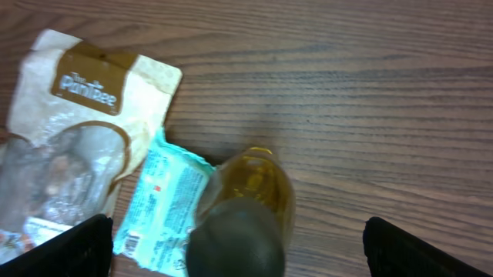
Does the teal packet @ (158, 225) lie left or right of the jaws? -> Left.
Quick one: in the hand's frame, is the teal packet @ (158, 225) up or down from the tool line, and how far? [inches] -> Down by 3.6 inches.
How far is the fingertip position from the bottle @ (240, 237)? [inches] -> 1.0 inches.
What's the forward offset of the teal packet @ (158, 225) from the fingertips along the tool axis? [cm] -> 9.5 centimetres.
